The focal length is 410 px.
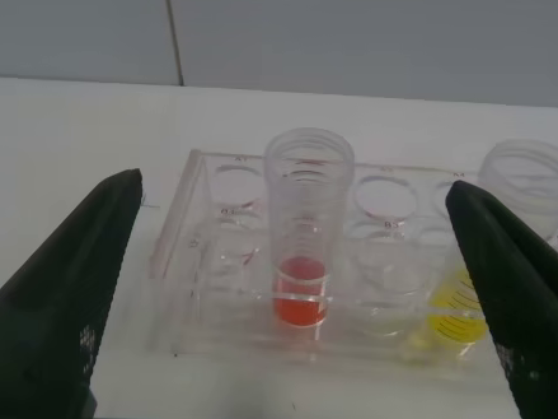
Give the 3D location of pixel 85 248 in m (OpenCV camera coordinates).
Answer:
(-0.041, 0.008, 0.085)

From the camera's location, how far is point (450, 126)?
0.351 m

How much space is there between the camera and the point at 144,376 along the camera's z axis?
206 millimetres

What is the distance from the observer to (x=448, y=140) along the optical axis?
1.113ft

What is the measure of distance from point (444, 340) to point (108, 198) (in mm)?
175

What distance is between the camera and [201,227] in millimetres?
272

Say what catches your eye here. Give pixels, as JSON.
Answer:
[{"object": "clear rack", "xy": [389, 260]}]

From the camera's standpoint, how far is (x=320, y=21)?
0.332 meters

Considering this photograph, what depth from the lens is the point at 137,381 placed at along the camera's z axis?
8.04 inches

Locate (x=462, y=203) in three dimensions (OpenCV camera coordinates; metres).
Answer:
(0.049, -0.002, 0.112)

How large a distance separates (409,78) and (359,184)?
125mm

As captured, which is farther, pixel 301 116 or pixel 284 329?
pixel 301 116

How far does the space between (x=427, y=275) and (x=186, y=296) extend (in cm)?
13.7

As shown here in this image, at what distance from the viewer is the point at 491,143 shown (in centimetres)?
33.8

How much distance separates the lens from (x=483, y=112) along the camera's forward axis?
1.200ft

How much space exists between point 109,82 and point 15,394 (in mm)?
380

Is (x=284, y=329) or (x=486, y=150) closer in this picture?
(x=284, y=329)

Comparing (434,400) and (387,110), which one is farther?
(387,110)
